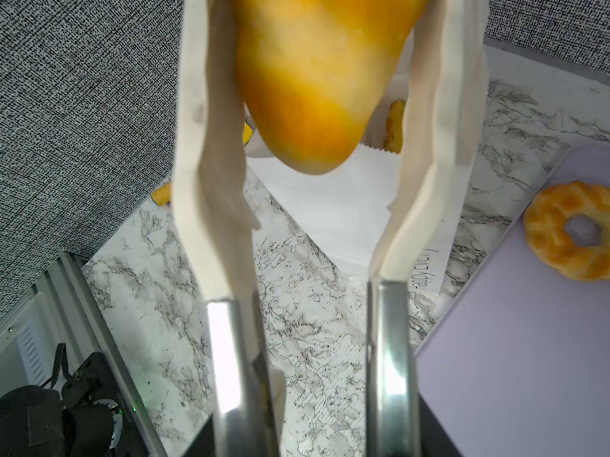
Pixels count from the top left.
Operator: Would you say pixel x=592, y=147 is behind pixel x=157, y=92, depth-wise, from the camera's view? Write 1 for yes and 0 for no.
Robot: 0
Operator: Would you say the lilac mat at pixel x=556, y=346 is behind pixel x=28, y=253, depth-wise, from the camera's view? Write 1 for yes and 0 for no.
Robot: 0
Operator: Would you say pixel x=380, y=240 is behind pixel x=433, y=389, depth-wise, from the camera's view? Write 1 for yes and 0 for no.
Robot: 0
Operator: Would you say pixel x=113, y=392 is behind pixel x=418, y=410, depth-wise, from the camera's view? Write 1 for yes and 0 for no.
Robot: 1
